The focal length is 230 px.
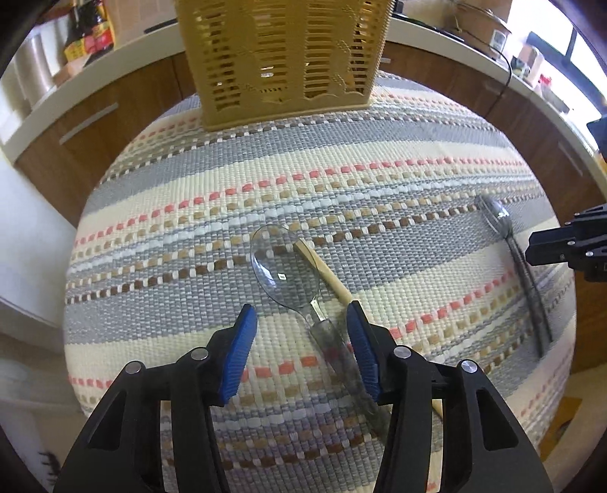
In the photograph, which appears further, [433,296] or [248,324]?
[433,296]

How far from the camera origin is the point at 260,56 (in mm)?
138

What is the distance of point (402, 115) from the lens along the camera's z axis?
8.57 inches

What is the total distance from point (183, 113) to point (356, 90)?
19.9 centimetres

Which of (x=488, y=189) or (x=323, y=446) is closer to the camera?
(x=323, y=446)

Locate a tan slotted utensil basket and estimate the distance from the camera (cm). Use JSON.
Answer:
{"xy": [280, 56], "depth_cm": 14.3}

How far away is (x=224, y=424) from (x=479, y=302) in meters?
0.185

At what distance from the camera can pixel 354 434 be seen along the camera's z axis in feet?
0.323

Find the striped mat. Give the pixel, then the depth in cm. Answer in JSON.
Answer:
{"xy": [190, 182], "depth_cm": 16.7}

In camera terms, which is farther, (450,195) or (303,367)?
(450,195)

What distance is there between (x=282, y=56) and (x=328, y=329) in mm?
209

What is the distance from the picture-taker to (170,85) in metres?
0.241

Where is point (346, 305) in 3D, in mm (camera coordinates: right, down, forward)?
(25, 31, 131)

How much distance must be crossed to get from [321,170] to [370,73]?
0.420 feet

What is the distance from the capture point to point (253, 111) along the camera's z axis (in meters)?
0.189

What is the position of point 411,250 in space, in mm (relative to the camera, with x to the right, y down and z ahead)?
(73, -1, 147)

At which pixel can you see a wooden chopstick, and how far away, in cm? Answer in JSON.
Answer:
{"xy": [322, 273], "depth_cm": 13.9}

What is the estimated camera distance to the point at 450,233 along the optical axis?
0.505 ft

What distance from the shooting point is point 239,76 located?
0.498ft

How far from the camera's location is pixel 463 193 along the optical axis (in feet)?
0.565

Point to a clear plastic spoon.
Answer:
(284,275)
